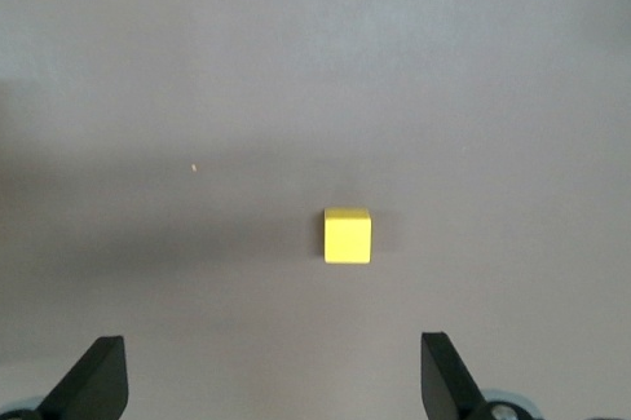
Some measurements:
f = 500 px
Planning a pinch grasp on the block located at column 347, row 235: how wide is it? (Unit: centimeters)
approx. 5.1 centimetres
